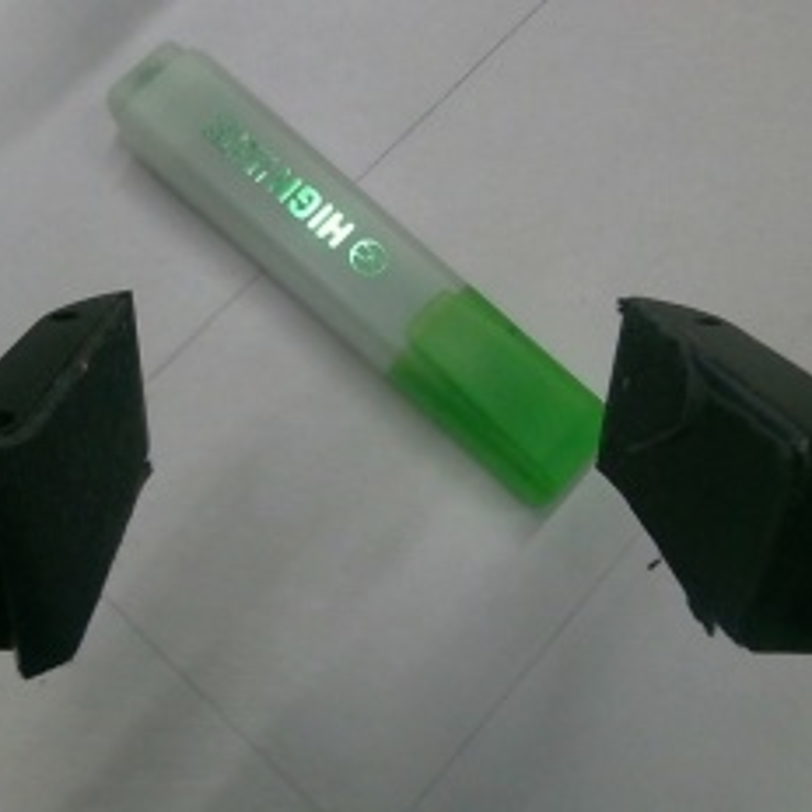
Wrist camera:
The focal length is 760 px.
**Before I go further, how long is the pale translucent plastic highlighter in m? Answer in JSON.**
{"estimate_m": 0.122}

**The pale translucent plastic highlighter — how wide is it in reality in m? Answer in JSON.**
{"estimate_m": 0.024}

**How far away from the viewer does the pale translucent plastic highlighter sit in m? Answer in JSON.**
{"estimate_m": 0.147}

